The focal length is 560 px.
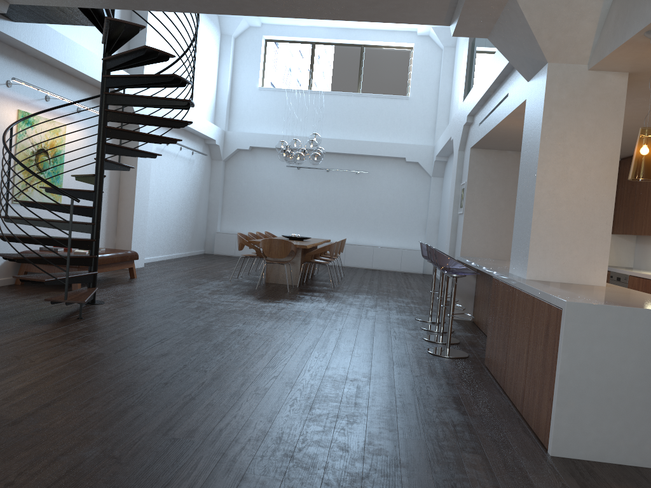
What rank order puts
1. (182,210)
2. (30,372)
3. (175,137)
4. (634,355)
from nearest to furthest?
(634,355)
(30,372)
(175,137)
(182,210)

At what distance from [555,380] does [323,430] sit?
4.34ft

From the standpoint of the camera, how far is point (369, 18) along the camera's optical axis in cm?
496

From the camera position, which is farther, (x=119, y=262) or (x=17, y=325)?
(x=119, y=262)

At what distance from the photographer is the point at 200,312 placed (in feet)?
21.4

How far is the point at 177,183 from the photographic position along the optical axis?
12930 mm

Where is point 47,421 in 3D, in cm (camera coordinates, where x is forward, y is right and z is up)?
(298, -147, -94)

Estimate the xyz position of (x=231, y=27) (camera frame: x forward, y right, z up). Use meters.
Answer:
(14.90, -2.48, 5.74)

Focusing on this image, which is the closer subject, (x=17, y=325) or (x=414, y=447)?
(x=414, y=447)

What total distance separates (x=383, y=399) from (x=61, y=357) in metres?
2.40

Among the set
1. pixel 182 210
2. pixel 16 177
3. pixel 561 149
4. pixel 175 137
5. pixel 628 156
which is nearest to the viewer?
pixel 561 149

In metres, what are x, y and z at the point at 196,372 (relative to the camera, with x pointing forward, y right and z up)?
(4.12, -0.95, -0.94)

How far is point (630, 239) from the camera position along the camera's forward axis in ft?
28.3

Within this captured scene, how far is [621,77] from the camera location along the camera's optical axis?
4.29m

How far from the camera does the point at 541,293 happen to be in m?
3.54

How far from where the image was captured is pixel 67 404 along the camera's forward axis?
3255mm

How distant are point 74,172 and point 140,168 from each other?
1.70 metres

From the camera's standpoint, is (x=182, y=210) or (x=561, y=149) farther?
(x=182, y=210)

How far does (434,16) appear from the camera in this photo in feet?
15.7

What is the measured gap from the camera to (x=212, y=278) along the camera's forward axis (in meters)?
9.85

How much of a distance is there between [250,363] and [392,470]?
197 cm

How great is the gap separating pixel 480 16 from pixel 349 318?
12.6 feet

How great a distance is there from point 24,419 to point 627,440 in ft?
10.6
